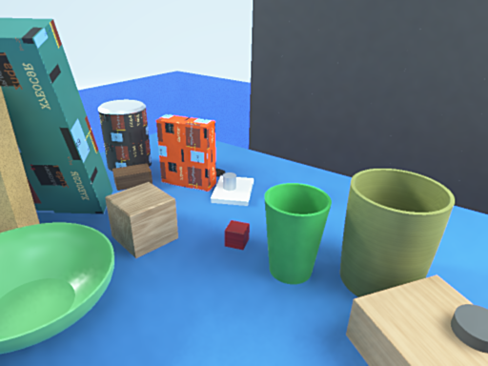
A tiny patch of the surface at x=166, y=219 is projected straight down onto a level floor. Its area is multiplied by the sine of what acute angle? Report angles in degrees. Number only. 0
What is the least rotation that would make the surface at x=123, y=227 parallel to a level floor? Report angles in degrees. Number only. 90
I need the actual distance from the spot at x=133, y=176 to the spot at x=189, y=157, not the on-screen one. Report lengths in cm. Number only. 9.3
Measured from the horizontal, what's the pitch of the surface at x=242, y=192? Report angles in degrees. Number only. 0
